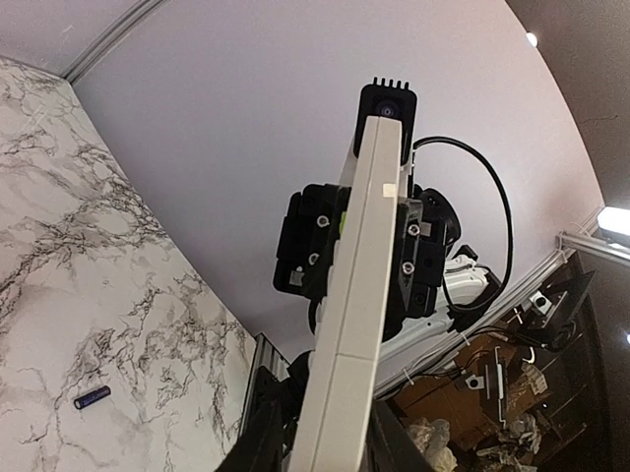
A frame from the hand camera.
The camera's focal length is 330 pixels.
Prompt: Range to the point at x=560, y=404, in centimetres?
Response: approx. 290.6cm

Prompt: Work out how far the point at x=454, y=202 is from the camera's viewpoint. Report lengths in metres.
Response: approx. 0.662m

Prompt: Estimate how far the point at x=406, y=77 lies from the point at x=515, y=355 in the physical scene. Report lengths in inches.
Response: approx. 109.4in

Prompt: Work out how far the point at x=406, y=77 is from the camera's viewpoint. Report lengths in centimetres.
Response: approx. 60.7cm

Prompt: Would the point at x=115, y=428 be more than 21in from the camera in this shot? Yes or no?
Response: no

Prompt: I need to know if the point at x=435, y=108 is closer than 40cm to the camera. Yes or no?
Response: no

